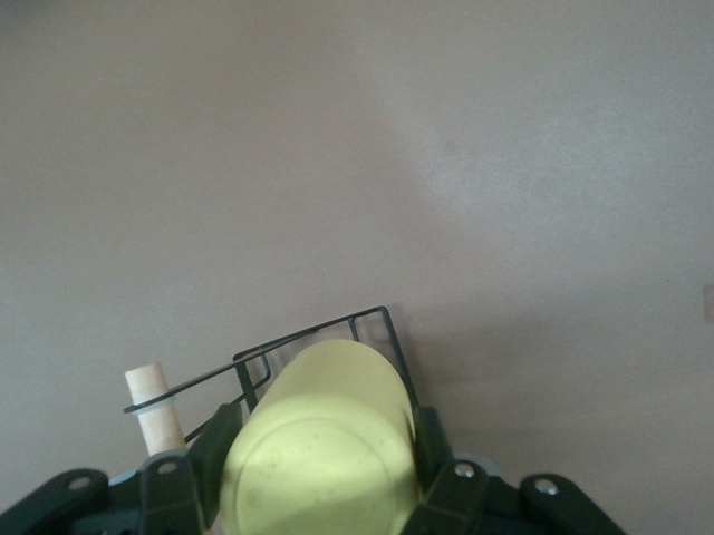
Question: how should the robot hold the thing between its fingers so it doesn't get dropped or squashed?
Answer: with a firm but gentle grip

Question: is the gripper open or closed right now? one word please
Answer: open

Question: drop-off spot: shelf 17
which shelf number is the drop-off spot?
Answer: the drop-off spot is shelf 17.

Question: i need the depth for the yellow cup at pixel (317, 445)
Use inches. Round it. Leave out the unit.
Answer: 5

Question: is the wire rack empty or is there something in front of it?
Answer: there's a rounded yellow-green object in front of it.

